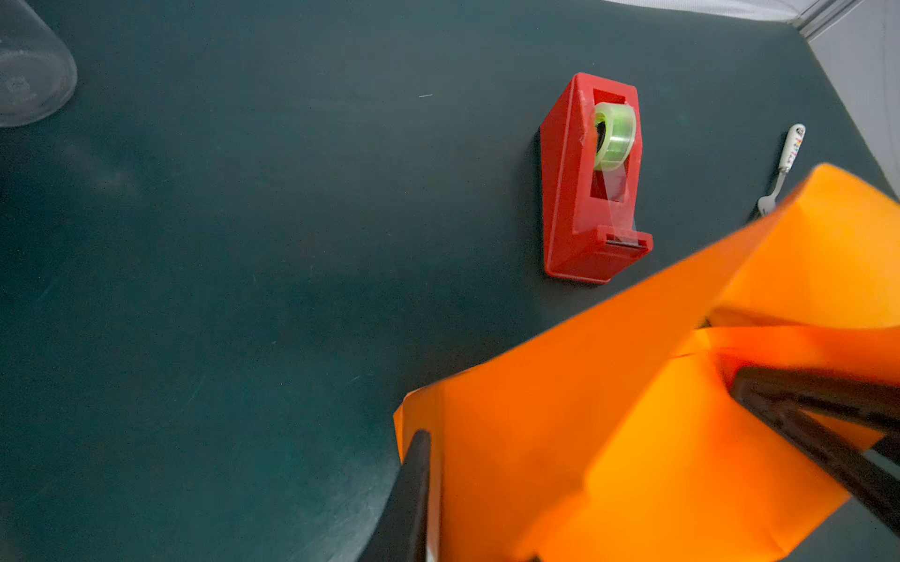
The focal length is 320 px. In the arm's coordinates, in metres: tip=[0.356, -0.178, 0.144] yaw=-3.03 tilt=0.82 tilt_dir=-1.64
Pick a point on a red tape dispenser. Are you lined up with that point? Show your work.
Red tape dispenser: at (588, 170)
Spot straight below the gripper: (442, 454)
Error right in the image ≈ 0.129 m
Error up in the image ≈ 0.166 m
Image right, in the arm's axes = (cos(yaw), sin(yaw)) = (cos(-3.03), sin(-3.03)) = (-0.994, -0.111)
Image up, in the arm's axes = (-sin(yaw), cos(yaw)) = (0.111, -0.994)
Move = error right × image right + error up × image up = 0.129 × (-0.994, -0.111) + 0.166 × (0.111, -0.994) = (-0.110, -0.179) m
Goal = tip + move = (0.356, -0.178) + (-0.110, -0.179) = (0.246, -0.357) m
Distance to move = √((-0.110)² + (-0.179)²) = 0.210 m
Lined up (within 0.02 m)? 0.210 ≥ 0.02, so no
